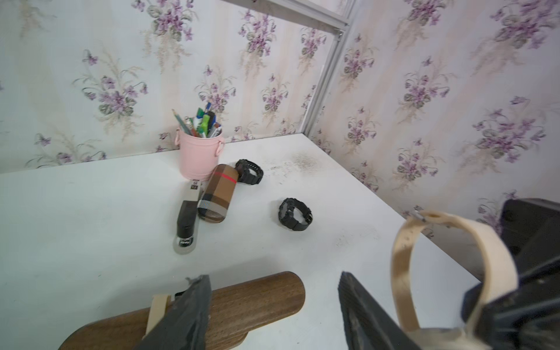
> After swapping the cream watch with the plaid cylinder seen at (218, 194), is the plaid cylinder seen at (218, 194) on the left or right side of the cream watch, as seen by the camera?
right
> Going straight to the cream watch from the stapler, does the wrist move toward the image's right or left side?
right
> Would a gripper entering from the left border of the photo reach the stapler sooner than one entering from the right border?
yes
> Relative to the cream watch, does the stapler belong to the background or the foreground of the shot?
the background
